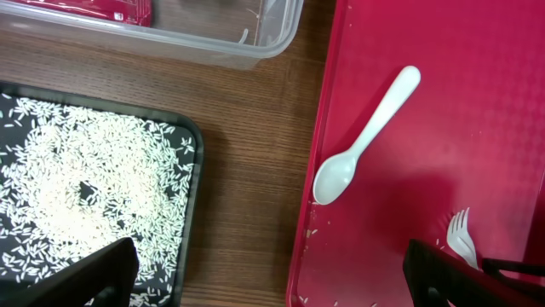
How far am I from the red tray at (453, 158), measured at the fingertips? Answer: 10.8 in
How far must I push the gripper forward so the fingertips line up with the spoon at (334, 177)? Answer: 6.1 in
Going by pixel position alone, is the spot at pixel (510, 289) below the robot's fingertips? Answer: Yes
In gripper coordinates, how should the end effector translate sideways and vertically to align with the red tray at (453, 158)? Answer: Right 7.5 in, then down 2.3 in
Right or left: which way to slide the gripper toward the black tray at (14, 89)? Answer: Left
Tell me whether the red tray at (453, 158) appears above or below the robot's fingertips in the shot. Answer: Above
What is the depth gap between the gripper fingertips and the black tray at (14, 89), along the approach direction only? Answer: 5.5 in
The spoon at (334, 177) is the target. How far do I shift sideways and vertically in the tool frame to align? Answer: Right 2.3 in, then down 2.4 in
